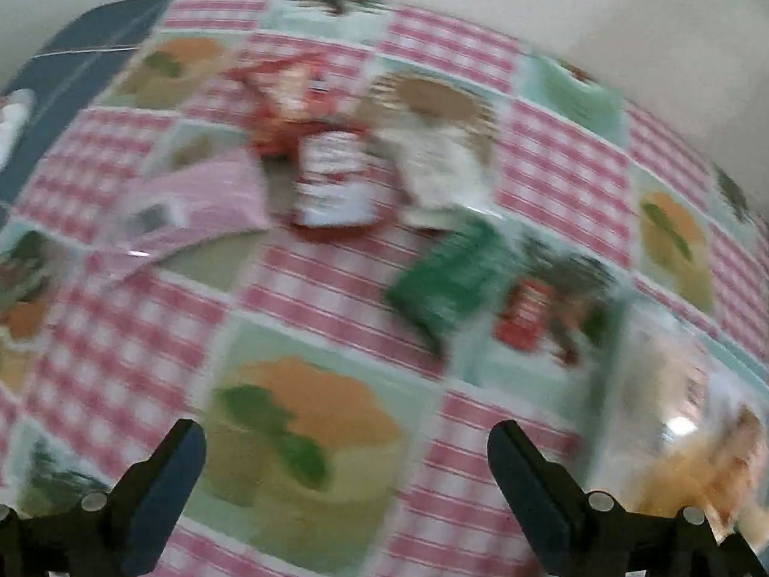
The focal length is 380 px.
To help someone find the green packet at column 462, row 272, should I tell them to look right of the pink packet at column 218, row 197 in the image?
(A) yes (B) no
(A)

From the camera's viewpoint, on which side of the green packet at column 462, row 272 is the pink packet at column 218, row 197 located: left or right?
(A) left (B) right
(A)

